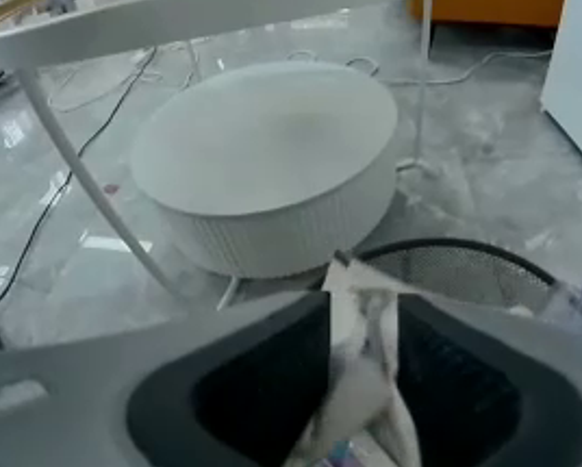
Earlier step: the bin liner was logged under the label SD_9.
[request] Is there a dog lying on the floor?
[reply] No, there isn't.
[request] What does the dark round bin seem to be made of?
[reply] It seems to be made of black mesh, probably metal.
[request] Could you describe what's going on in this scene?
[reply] A gripper is holding a crumpled, pale piece of material beside a dark mesh bin. Behind it, a round white drum-shaped piece with ribbed sides sits on a shiny grey floor. Thin white metal bars and loose cables are also visible around it.
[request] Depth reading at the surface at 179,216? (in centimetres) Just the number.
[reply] 43.9
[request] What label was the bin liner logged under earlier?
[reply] The bin liner was logged under the label SD_9.
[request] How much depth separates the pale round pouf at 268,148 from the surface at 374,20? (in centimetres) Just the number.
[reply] 90.4
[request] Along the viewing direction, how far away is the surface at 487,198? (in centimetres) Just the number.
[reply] 58.2
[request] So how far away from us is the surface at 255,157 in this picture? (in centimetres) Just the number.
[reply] 46.8
